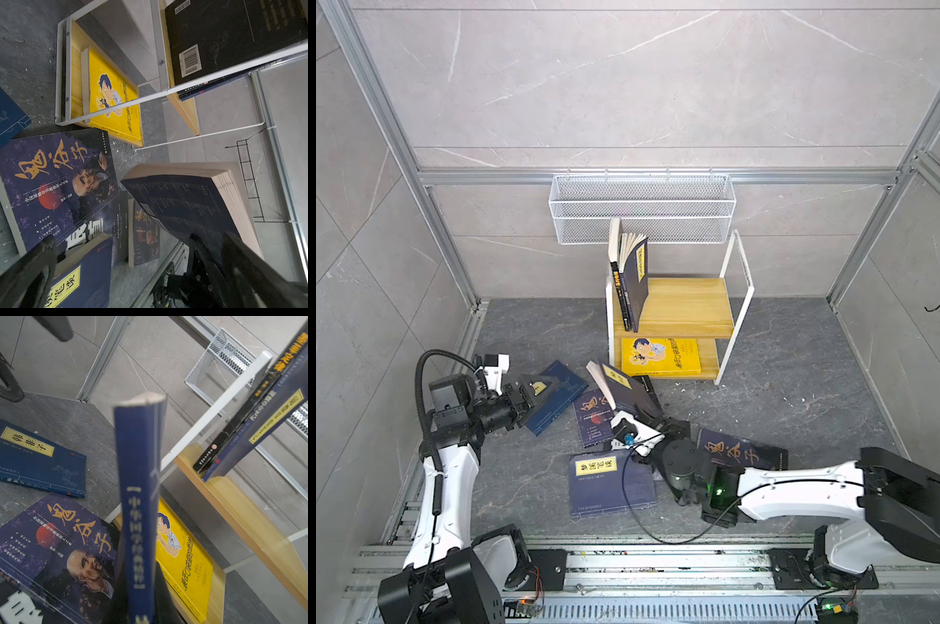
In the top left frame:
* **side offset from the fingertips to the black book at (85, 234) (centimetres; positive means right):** -9.5
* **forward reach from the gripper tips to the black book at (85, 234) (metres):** 0.144
